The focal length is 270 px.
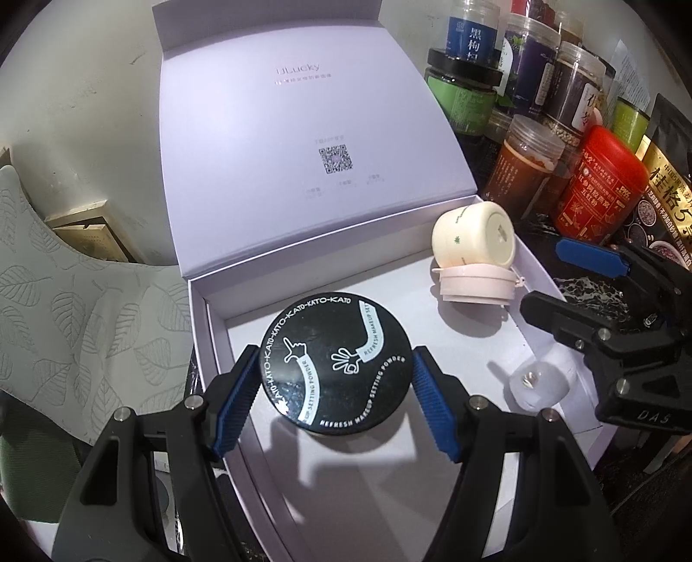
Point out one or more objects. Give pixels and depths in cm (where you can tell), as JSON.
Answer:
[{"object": "pink-lidded jar", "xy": [473, 287], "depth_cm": 15.2}, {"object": "open lilac gift box", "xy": [207, 328], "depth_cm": 14.6}, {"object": "cream jar", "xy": [473, 235], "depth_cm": 15.2}, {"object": "leaf-patterned cushion", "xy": [65, 310]}, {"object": "black KATO powder jar", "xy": [337, 368], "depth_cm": 10.5}, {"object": "raised lid", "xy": [303, 142], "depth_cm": 15.8}]

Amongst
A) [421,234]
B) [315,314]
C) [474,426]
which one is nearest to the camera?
[474,426]

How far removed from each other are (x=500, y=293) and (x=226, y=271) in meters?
0.171

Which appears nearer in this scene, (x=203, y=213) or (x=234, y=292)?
(x=203, y=213)

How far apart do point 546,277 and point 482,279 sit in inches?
2.34

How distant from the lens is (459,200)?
187 mm

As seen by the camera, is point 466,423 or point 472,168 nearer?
point 466,423

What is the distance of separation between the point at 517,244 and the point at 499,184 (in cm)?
9.1

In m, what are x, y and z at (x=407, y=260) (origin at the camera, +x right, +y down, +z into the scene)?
(0.059, -0.014, 0.220)

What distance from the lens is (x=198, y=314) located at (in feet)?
0.455

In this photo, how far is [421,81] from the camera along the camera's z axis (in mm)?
185

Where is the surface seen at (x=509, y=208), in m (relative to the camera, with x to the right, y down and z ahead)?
(0.177, -0.071, 0.227)

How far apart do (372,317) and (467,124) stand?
20.3 cm

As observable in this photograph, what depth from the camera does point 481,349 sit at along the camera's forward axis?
0.176 metres

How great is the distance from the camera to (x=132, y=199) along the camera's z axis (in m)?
0.440

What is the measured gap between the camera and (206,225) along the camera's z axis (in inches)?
5.65

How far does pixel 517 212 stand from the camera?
226 millimetres

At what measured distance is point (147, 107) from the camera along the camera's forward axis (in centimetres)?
28.3
